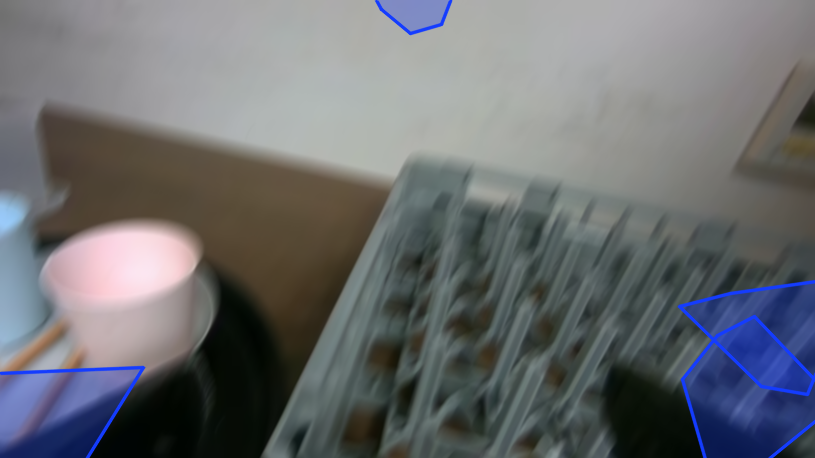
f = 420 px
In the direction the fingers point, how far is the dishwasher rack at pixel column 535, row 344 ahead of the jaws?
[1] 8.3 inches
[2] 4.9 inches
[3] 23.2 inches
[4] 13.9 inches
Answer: 1
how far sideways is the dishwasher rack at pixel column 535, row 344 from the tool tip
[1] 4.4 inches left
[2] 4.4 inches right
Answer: 2
